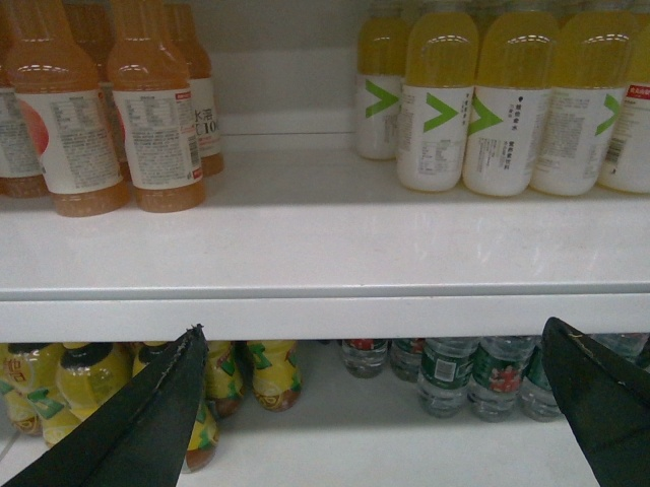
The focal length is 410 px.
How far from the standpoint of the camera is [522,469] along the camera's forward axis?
18.55 inches

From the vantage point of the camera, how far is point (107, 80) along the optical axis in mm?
352

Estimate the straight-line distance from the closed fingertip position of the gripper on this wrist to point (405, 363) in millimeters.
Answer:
495

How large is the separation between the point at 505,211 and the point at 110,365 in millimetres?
412

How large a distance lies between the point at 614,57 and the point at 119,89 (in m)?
0.41

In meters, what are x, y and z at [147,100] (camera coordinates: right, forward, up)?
(-0.149, 0.327, 0.125)

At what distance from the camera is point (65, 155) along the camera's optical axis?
33.8cm

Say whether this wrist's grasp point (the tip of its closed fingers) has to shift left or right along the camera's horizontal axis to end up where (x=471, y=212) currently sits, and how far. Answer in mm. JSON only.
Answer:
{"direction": "right", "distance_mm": 120}

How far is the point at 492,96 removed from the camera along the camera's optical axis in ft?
1.17

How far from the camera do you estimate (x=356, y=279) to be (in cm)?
27.8

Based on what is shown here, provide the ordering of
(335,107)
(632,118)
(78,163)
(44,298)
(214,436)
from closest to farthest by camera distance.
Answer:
(44,298) → (78,163) → (632,118) → (214,436) → (335,107)

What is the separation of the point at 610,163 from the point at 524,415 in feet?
1.09

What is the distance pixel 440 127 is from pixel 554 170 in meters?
0.12

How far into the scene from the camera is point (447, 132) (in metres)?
0.37

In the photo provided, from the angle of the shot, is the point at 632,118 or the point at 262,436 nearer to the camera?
the point at 632,118

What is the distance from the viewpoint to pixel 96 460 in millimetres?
61

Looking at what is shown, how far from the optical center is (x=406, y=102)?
38.2cm

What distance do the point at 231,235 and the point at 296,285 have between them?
0.311 feet

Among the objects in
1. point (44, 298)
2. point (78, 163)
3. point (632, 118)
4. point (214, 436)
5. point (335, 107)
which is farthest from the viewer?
point (335, 107)

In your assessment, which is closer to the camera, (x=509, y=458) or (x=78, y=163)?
(x=78, y=163)

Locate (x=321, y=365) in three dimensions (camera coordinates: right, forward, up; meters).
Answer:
(-0.016, 0.613, -0.169)

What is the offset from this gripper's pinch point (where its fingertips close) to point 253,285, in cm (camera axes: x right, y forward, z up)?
(-6.1, 17.2, 0.2)

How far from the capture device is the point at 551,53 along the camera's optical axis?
0.34 metres

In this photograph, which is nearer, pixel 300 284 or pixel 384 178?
pixel 300 284

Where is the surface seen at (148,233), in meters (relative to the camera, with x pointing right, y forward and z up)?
(-0.153, 0.338, 0.017)

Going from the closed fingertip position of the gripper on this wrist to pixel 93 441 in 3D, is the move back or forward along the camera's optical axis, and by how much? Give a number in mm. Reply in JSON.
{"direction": "back", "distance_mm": 36}

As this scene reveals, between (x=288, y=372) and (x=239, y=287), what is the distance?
0.27 meters
